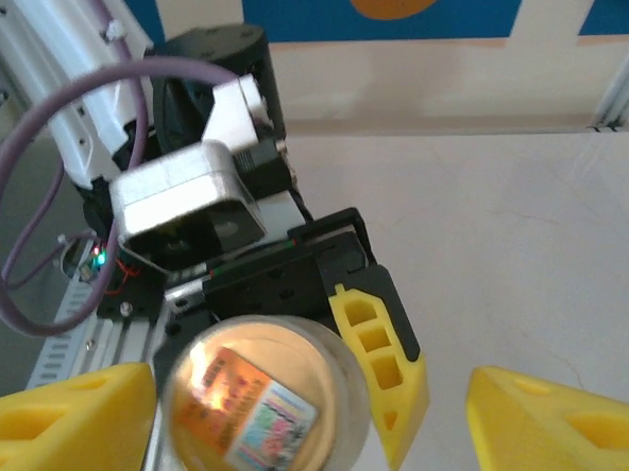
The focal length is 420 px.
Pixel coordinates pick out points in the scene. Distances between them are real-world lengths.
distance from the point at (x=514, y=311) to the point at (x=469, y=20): 44.1 centimeters.
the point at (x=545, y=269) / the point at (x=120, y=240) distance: 52.1 centimeters.
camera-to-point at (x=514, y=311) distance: 47.7 centimeters.
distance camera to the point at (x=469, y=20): 63.3 centimeters.
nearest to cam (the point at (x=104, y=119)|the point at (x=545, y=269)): The point at (x=104, y=119).
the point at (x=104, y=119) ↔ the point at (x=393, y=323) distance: 22.9 centimeters.
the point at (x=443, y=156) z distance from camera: 66.2 centimeters.
